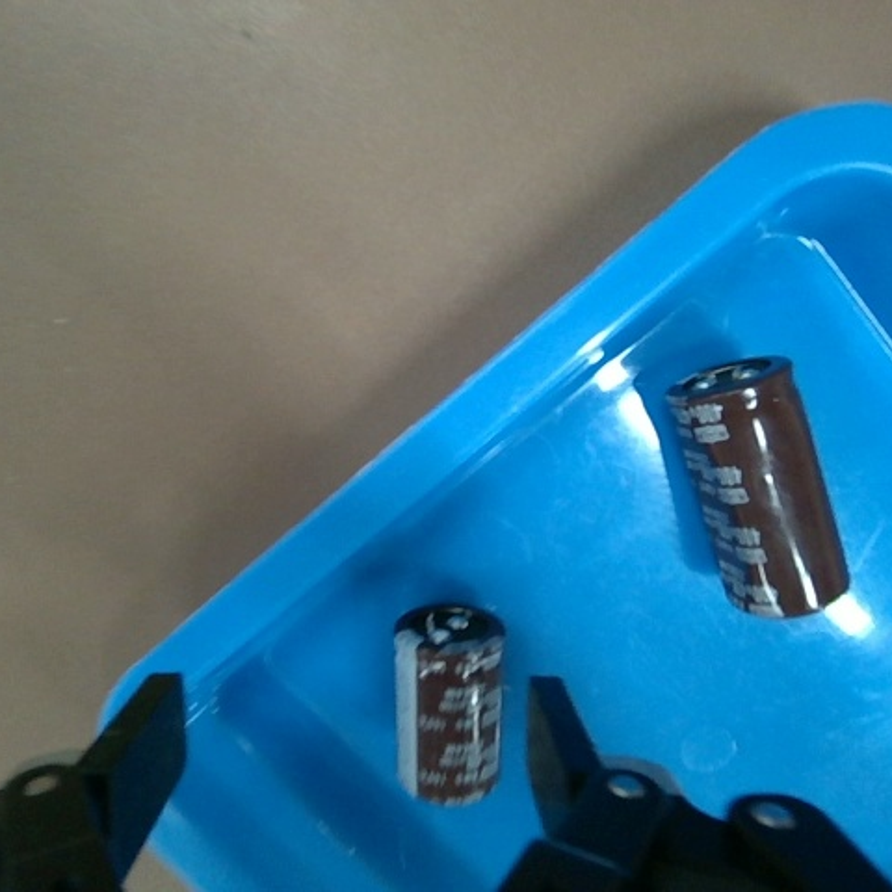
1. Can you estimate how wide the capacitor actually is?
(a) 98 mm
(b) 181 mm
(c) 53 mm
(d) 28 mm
(d)
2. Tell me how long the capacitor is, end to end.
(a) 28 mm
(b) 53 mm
(b)
